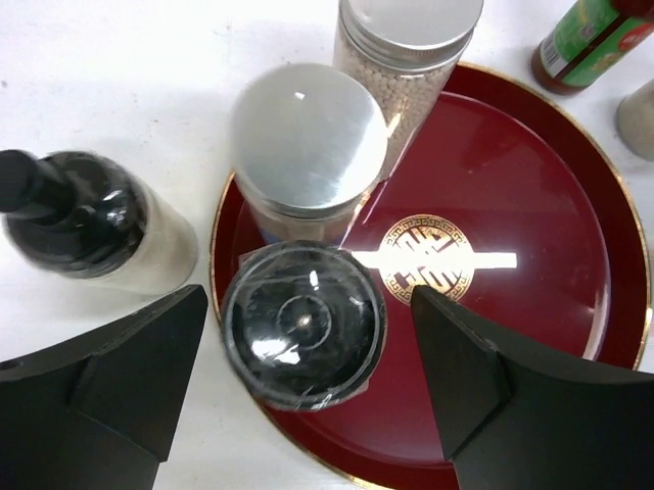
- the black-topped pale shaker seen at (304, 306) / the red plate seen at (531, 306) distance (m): 0.213
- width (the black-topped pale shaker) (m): 0.062
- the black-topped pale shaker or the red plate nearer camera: black-topped pale shaker
